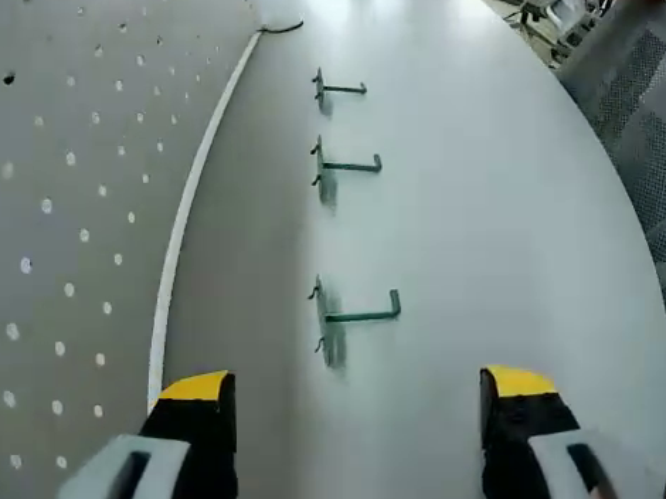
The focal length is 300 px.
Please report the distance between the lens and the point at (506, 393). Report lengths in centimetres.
8.0 cm
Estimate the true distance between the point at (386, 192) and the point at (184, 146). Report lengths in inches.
5.8 in
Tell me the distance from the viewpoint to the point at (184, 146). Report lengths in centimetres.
18.9 cm
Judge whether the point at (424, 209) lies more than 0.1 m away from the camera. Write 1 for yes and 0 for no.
1
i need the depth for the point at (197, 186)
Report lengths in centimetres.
20.4 cm
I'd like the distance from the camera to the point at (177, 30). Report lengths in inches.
5.9 in
